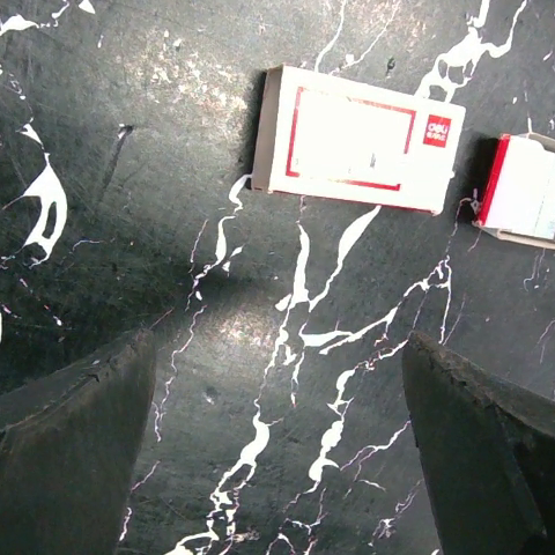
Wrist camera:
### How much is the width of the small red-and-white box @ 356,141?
36 millimetres

